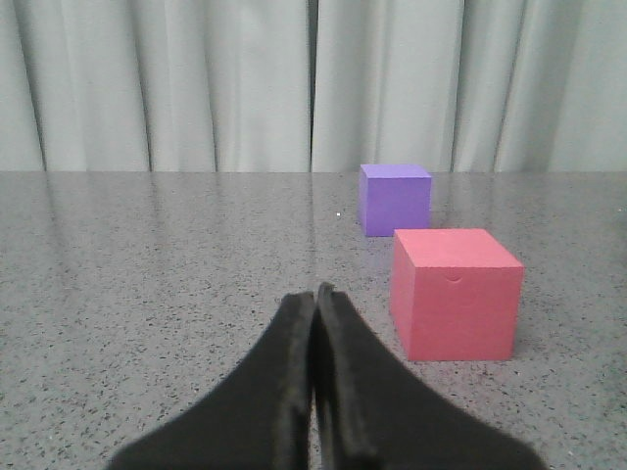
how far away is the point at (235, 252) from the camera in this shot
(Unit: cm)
43.6
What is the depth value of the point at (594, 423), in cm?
24.0
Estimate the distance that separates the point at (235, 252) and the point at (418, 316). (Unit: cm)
20.6
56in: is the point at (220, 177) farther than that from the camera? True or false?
False
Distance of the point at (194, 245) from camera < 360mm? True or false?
False
